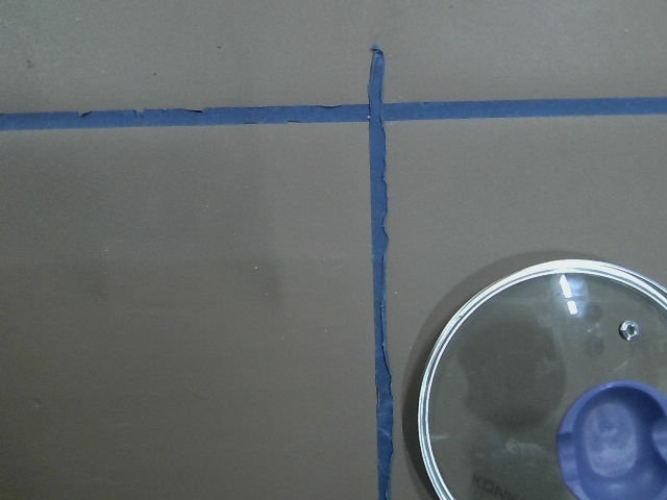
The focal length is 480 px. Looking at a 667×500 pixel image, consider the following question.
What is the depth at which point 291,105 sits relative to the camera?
10.82 inches

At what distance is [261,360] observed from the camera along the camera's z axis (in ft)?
0.902

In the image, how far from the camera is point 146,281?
27.4cm

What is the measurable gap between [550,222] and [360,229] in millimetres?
109

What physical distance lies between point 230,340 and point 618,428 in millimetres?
200

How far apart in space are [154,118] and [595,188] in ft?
0.832

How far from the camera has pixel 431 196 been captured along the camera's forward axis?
276 millimetres

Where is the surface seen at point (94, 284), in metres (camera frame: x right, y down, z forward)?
(-0.135, 0.018, 0.274)

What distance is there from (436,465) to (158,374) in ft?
0.537

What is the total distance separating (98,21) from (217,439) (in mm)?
246

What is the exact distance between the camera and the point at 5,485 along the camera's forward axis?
0.273 m

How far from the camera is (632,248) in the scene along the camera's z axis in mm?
277

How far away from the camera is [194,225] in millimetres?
274

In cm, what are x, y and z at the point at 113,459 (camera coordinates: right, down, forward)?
(-12.5, 11.7, 27.4)

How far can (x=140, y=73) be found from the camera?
0.274 metres

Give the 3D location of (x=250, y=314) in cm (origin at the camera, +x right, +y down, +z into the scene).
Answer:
(-4.7, 3.5, 27.5)

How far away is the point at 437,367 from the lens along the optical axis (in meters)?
0.273

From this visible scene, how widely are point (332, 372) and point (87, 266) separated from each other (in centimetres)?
15.2
